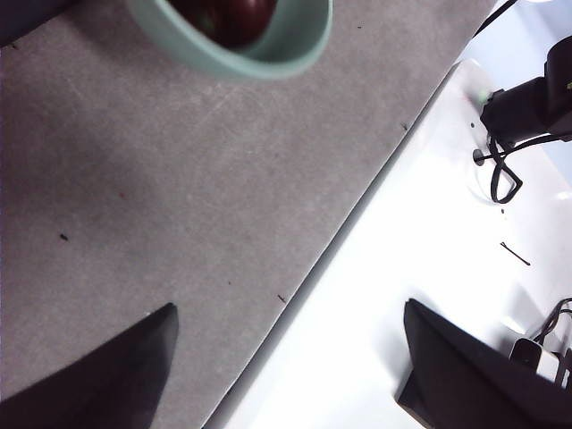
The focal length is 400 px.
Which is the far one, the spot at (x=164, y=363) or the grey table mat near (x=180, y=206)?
The grey table mat near (x=180, y=206)
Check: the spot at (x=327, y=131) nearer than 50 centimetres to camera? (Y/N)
Y
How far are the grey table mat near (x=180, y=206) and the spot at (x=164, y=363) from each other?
19.1 centimetres
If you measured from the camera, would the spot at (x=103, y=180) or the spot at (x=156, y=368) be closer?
The spot at (x=156, y=368)
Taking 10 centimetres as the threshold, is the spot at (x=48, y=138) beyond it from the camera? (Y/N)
Y
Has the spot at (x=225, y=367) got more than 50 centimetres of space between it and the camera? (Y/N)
N
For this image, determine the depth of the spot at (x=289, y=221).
33.1 centimetres
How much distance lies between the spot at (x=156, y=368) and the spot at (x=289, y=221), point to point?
23.1 centimetres
